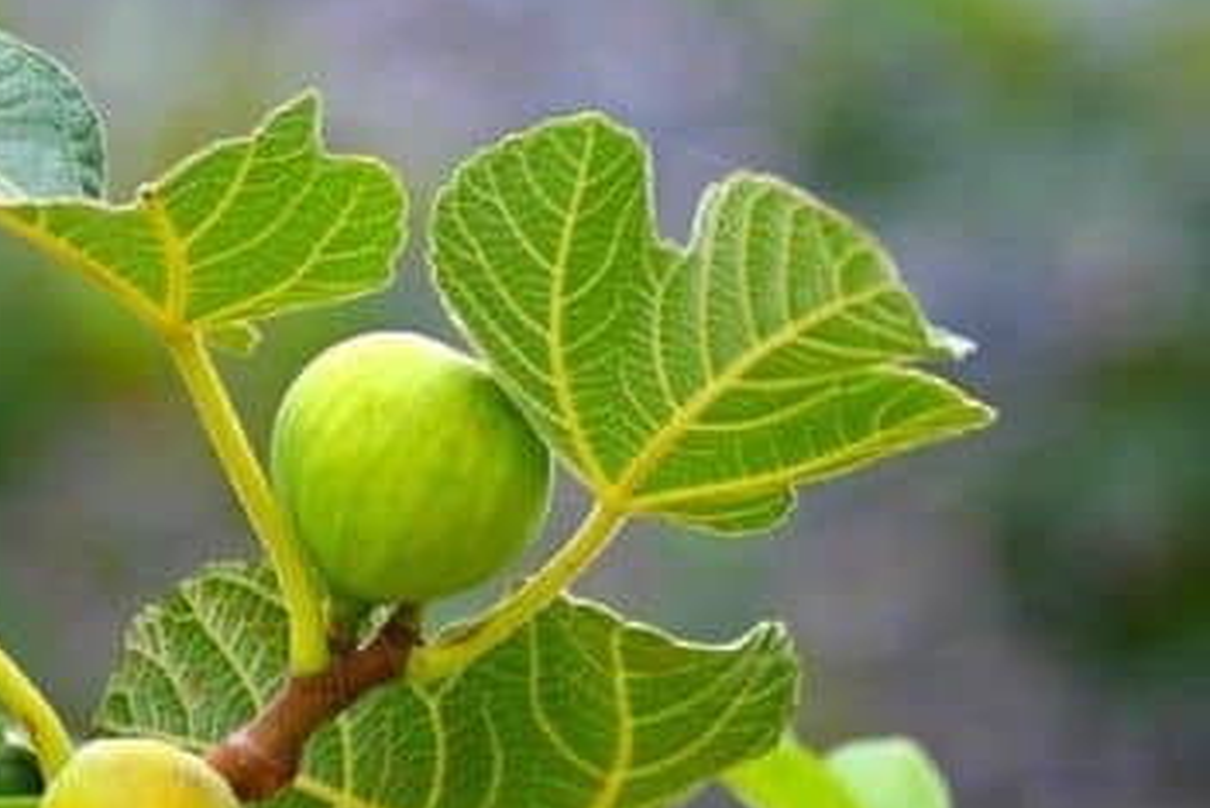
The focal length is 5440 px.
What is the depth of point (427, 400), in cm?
76.2
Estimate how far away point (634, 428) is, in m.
0.769
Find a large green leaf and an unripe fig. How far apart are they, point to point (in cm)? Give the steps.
Large green leaf: at (431, 775), depth ≈ 85.8 cm
Unripe fig: at (407, 469), depth ≈ 75.2 cm
Gap across the image ≈ 4.6 cm
Depth gap = 85.8 - 75.2 = 10.6 cm
Total distance = sqrt(gap across the image^2 + depth gap^2) = sqrt(4.6^2 + 10.6^2) = 11.6 cm
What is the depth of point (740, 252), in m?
0.747
